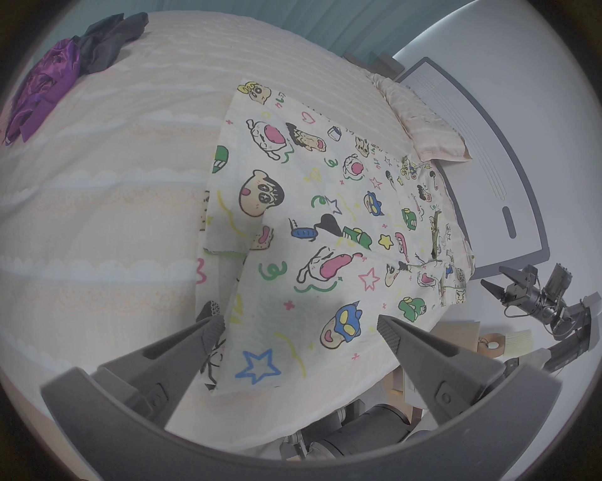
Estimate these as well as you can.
- Give me the depth of the spot at (332, 256). (in centimetres) Return JSON.
- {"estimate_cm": 14.0}
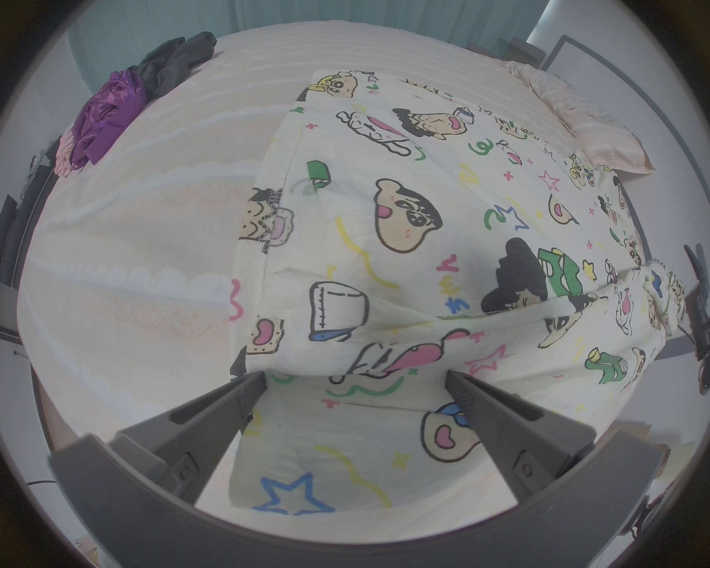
- Give me the depth of the spot at (469, 210). (in centimetres) Return JSON.
- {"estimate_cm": 10.6}
